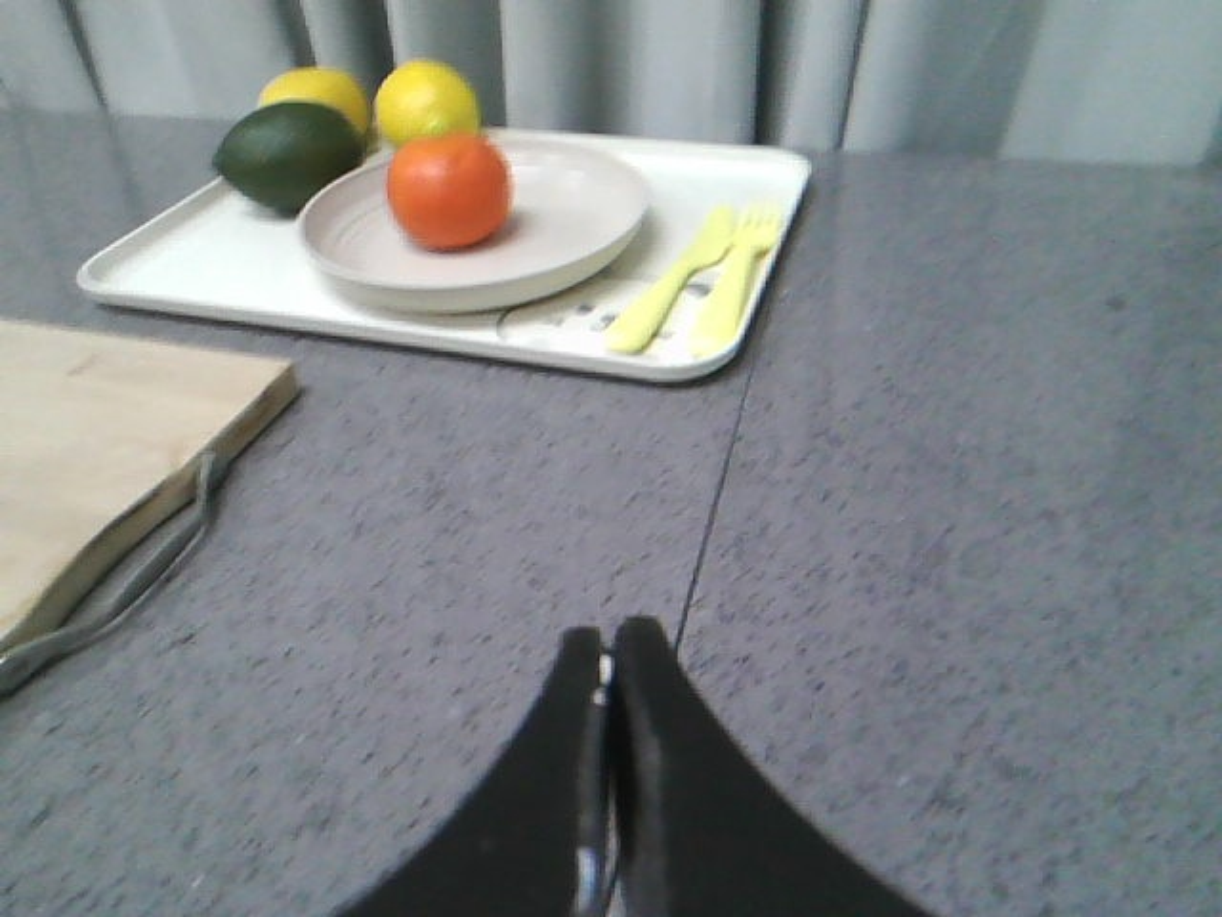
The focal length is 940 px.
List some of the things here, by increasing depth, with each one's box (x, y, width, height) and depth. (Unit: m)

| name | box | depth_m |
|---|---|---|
| wooden cutting board | [0, 321, 296, 329] | 0.396 |
| yellow plastic fork | [689, 206, 92, 151] | 0.461 |
| yellow plastic fork | [603, 206, 132, 147] | 0.469 |
| white tray | [76, 130, 734, 252] | 0.566 |
| dark green avocado | [212, 101, 153, 113] | 0.568 |
| white plate | [298, 138, 351, 175] | 0.601 |
| yellow lemon | [374, 59, 107, 88] | 0.614 |
| yellow lemon | [258, 67, 112, 71] | 0.646 |

